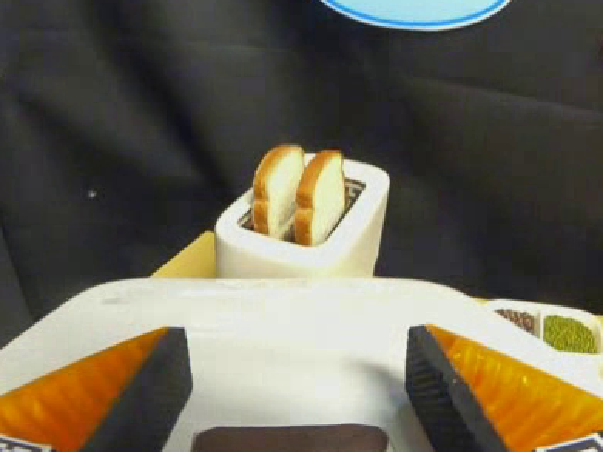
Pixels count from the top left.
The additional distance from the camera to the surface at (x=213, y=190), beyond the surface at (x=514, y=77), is 20.2 centimetres.
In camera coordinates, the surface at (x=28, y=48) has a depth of 65.7 centimetres.
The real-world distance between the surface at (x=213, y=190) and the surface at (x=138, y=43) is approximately 26.4 centimetres.
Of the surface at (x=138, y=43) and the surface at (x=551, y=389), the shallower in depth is the surface at (x=551, y=389).
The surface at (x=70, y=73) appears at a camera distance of 66.7 centimetres.
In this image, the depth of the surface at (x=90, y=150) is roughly 73.3 centimetres.
